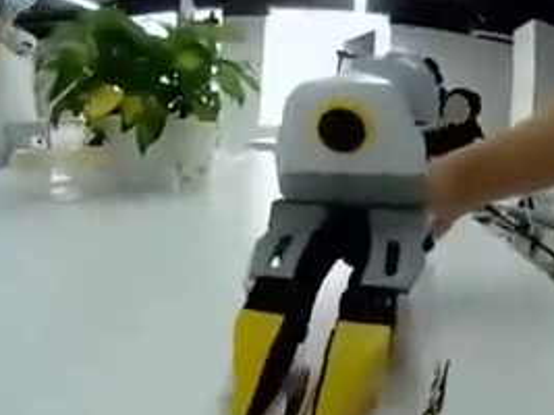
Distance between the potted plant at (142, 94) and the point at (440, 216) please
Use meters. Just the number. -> 0.504
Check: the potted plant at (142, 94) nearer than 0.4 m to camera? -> no
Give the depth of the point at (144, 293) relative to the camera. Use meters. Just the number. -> 0.284
